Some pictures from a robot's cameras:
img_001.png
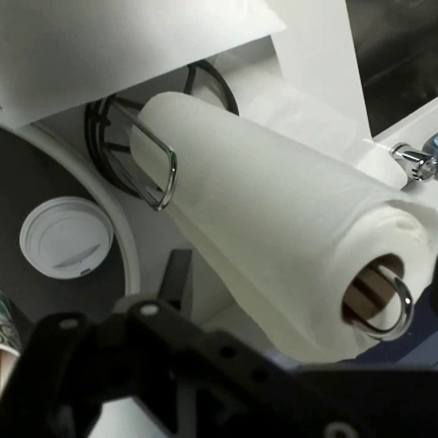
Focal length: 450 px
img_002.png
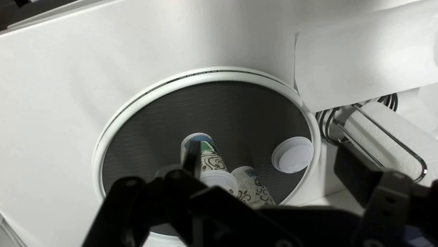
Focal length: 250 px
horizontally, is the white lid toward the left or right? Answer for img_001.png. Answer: left
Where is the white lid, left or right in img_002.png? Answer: right
